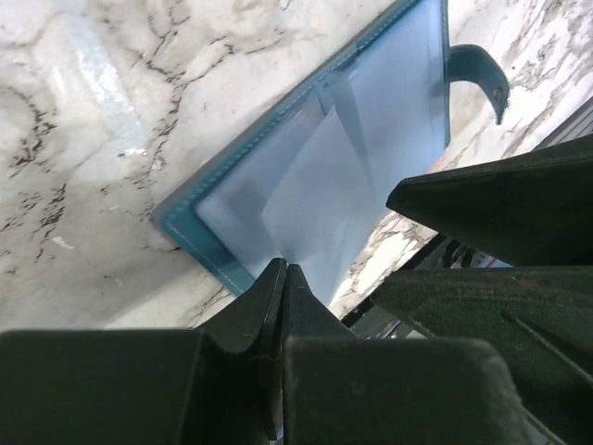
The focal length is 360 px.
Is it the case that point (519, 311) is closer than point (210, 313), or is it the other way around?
point (519, 311)

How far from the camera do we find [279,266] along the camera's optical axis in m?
0.135

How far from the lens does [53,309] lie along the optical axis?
115mm

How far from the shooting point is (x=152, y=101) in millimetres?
104

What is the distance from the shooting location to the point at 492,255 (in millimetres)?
155

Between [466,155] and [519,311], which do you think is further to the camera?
[466,155]

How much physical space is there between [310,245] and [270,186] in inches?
1.51

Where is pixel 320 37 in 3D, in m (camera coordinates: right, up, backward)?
(0.008, 0.069, -0.132)

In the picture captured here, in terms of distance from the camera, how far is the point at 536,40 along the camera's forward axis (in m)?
0.260

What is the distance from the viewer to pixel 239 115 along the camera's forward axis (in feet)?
0.412

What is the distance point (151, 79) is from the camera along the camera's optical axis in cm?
10.1

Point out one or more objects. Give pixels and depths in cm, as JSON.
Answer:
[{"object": "pale card", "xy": [315, 209], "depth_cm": 16.1}]

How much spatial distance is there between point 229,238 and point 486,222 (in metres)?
0.102

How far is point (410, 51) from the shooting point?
0.526 feet

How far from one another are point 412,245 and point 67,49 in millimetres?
262

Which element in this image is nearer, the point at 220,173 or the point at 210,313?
the point at 220,173

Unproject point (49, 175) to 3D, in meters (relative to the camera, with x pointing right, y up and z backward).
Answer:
(-0.066, 0.014, -0.095)

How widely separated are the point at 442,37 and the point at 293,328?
163 mm
